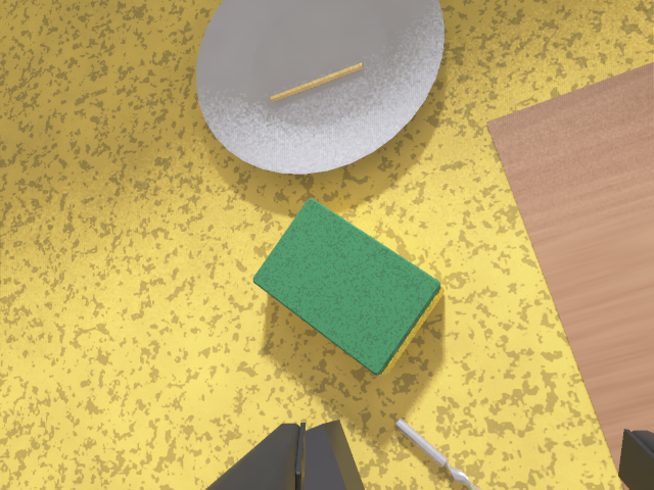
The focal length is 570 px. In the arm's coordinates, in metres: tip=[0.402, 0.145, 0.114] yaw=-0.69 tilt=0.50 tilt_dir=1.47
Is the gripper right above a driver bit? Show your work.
Driver bit: at (317, 82)
Spot straight below the gripper: (484, 411)
Gap right in the picture ≈ -0.095 m
Gap up in the picture ≈ 0.198 m
Picture right, in the arm's axes = (cos(yaw), sin(yaw)) = (cos(-0.69), sin(-0.69)) = (0.771, -0.637)
Picture up, in the arm's axes = (-sin(yaw), cos(yaw)) = (0.637, 0.771)
Move = gap right × picture right + gap up × picture up = -0.095 × (0.771, -0.637) + 0.198 × (0.637, 0.771) = (0.053, 0.213) m
New position = tip + move = (0.402, 0.145) + (0.053, 0.213) = (0.455, 0.358) m
Length of the move = √(0.053² + 0.213²) = 0.219 m
Lined up (within 0.02 m)? 0.219 ≥ 0.02, so no
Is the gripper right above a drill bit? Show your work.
Drill bit: at (433, 453)
Spot straight below the gripper: (484, 411)
Gap right in the picture ≈ -0.026 m
Gap up in the picture ≈ -0.022 m
Picture right, in the arm's axes = (cos(yaw), sin(yaw)) = (cos(-0.69), sin(-0.69)) = (0.771, -0.637)
Picture up, in the arm's axes = (-sin(yaw), cos(yaw)) = (0.637, 0.771)
Move = gap right × picture right + gap up × picture up = -0.026 × (0.771, -0.637) + (-0.022) × (0.637, 0.771) = (-0.034, 0.000) m
New position = tip + move = (0.402, 0.145) + (-0.034, 0.000) = (0.368, 0.145) m
Length of the move = √((-0.034)² + 0.000²) = 0.034 m
Lined up (within 0.02 m)? 0.034 ≥ 0.02, so no
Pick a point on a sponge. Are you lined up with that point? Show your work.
Sponge: at (348, 287)
Spot straight below the gripper: (484, 411)
Gap right in the picture ≈ -0.068 m
Gap up in the picture ≈ 0.063 m
Picture right, in the arm's axes = (cos(yaw), sin(yaw)) = (cos(-0.69), sin(-0.69)) = (0.771, -0.637)
Picture up, in the arm's axes = (-sin(yaw), cos(yaw)) = (0.637, 0.771)
Move = gap right × picture right + gap up × picture up = -0.068 × (0.771, -0.637) + 0.063 × (0.637, 0.771) = (-0.012, 0.092) m
New position = tip + move = (0.402, 0.145) + (-0.012, 0.092) = (0.390, 0.237) m
Length of the move = √((-0.012)² + 0.092²) = 0.093 m
Lined up (within 0.02 m)? 0.093 ≥ 0.02, so no
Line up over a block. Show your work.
Block: at (329, 459)
Spot straight below the gripper: (484, 411)
Gap right in the picture ≈ -0.076 m
Gap up in the picture ≈ -0.025 m
Picture right, in the arm's axes = (cos(yaw), sin(yaw)) = (cos(-0.69), sin(-0.69)) = (0.771, -0.637)
Picture up, in the arm's axes = (-sin(yaw), cos(yaw)) = (0.637, 0.771)
Move = gap right × picture right + gap up × picture up = -0.076 × (0.771, -0.637) + (-0.025) × (0.637, 0.771) = (-0.075, 0.029) m
New position = tip + move = (0.402, 0.145) + (-0.075, 0.029) = (0.327, 0.174) m
Length of the move = √((-0.075)² + 0.029²) = 0.080 m
Lined up before the move (within 0.02 m)? 0.080 ≥ 0.02, so no
